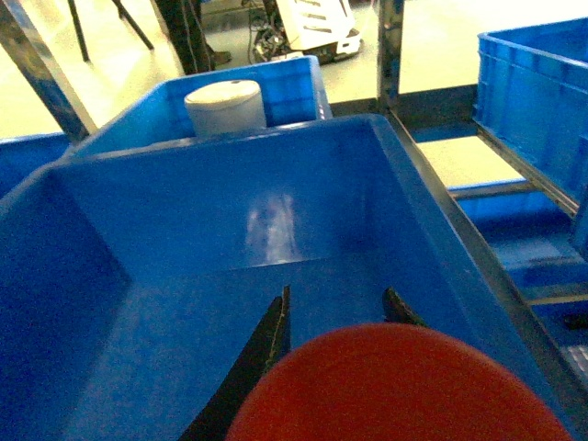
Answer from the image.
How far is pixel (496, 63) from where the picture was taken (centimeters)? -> Pixel (496, 63) sits about 66 centimeters away.
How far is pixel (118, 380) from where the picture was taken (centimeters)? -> Pixel (118, 380) sits about 36 centimeters away.
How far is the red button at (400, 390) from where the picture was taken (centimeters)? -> The red button at (400, 390) sits about 7 centimeters away.
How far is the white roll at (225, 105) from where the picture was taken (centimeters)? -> The white roll at (225, 105) sits about 66 centimeters away.
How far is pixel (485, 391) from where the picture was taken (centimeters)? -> Pixel (485, 391) sits about 6 centimeters away.
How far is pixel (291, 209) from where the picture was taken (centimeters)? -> Pixel (291, 209) sits about 41 centimeters away.
